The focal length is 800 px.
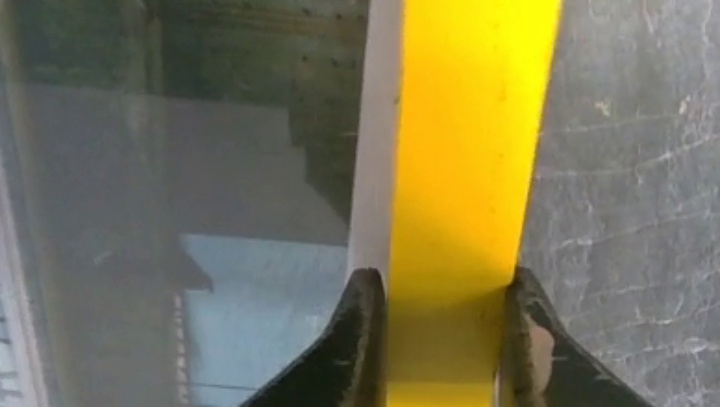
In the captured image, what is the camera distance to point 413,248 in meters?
0.114

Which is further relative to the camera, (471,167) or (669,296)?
(669,296)

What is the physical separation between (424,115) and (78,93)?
6.6 centimetres

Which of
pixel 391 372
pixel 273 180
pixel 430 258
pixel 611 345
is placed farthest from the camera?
pixel 611 345

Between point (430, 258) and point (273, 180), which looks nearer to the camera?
point (430, 258)

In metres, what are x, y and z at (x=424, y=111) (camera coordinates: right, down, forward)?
(0.009, -0.012, 0.103)

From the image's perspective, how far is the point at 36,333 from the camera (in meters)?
0.174

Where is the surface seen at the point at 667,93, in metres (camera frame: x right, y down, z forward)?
(0.056, -0.020, 0.140)

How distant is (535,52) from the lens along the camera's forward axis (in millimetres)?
99

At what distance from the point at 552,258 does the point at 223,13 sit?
8.1 centimetres

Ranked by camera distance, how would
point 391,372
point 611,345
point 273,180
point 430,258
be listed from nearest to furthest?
point 391,372 < point 430,258 < point 273,180 < point 611,345

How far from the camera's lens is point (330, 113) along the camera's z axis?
0.141 meters

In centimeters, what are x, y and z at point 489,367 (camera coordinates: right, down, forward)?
(1.6, 2.0, 9.5)

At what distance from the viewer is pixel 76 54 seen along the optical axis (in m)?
0.135

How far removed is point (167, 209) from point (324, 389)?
0.073 metres

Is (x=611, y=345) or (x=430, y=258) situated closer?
(x=430, y=258)

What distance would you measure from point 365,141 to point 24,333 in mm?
85

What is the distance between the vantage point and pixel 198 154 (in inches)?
5.77

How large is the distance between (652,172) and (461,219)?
5.7 cm

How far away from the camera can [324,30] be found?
0.131 meters

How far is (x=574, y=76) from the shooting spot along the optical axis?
0.139 metres

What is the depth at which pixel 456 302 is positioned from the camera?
0.121 metres

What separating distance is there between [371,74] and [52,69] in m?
0.052
